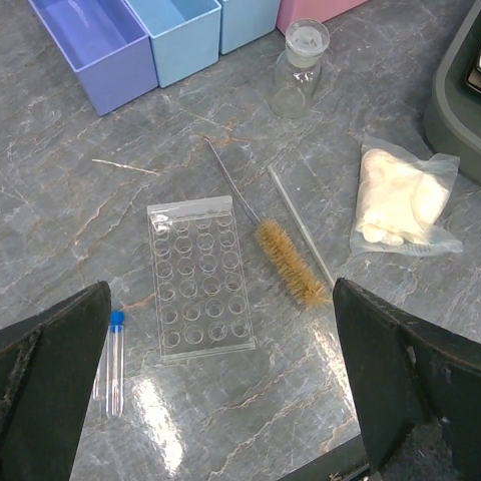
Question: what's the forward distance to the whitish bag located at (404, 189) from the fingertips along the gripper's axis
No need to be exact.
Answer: 19 centimetres

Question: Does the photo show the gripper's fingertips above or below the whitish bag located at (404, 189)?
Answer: below

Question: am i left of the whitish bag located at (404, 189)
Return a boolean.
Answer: true

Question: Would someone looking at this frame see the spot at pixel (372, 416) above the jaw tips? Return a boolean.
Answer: false

